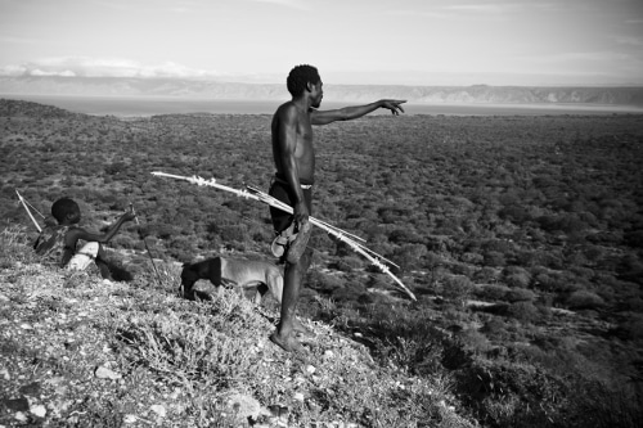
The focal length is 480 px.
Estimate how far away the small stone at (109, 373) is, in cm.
328.9
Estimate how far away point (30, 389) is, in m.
2.966
